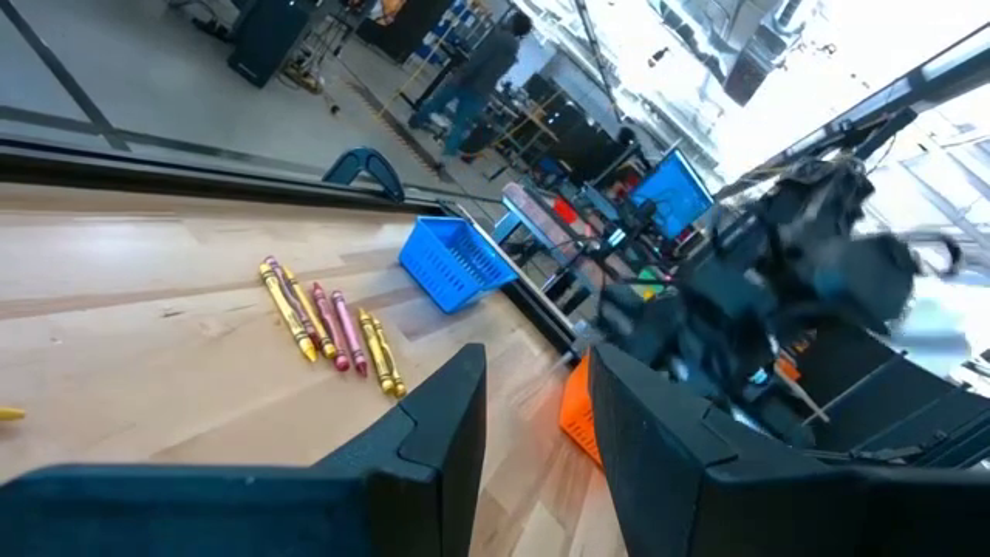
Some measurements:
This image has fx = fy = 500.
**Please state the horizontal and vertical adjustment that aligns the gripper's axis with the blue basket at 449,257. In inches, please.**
Left: 2.6 in, then down: 4.2 in

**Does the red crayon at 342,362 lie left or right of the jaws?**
Left

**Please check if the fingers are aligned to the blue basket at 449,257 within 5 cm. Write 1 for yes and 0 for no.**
0

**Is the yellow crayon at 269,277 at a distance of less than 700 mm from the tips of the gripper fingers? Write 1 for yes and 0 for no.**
1

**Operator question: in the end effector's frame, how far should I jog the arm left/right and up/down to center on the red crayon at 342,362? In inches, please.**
Left: 4.9 in, then down: 4.9 in

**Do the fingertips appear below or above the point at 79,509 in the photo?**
Above

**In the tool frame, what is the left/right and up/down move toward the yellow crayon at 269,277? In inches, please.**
Left: 7.2 in, then down: 2.7 in

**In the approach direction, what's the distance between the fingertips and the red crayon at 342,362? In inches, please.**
~9.0 in

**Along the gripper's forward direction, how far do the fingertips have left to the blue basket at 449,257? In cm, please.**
~42.8 cm

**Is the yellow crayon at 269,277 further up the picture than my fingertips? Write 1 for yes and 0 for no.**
1

